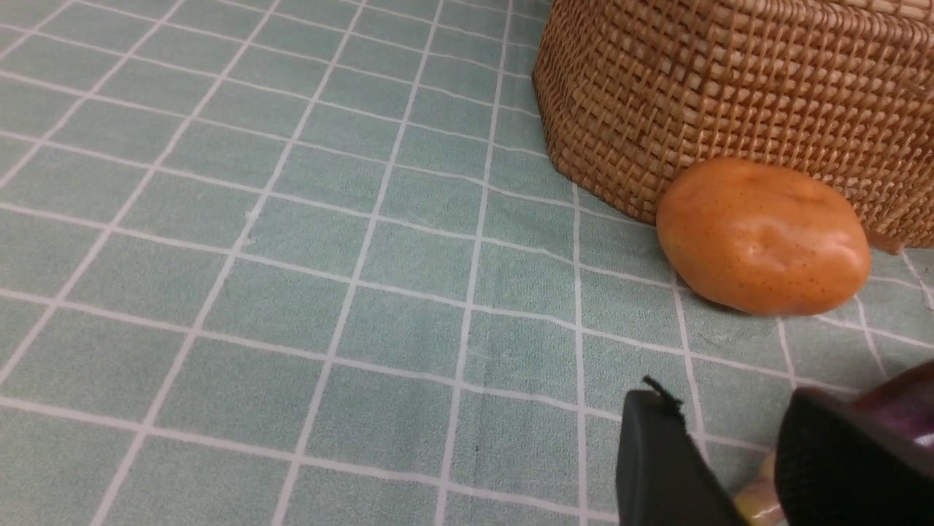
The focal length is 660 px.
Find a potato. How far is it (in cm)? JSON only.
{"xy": [762, 237], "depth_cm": 27.3}
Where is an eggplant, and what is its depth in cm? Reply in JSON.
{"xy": [905, 402], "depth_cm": 23.8}
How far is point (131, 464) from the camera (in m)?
0.203
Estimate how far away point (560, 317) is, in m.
0.282
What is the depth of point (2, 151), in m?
0.284
